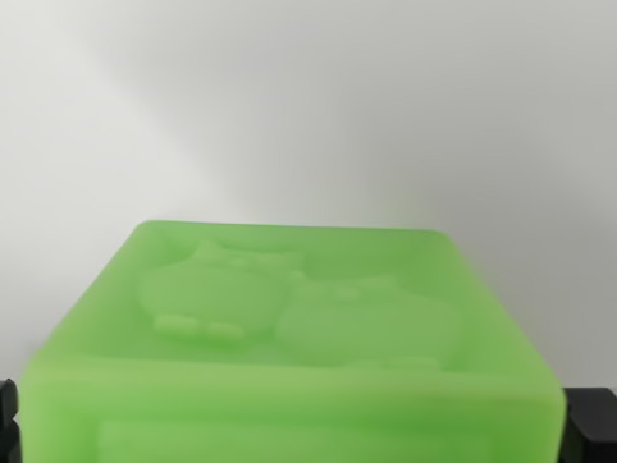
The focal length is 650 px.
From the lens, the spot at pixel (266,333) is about 7.6 centimetres away.
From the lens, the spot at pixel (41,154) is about 10.8 centimetres away.
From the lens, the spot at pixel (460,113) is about 10.8 centimetres away.
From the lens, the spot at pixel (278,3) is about 10.2 centimetres away.
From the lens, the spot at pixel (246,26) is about 10.3 centimetres away.
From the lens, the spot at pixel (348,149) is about 10.9 centimetres away.
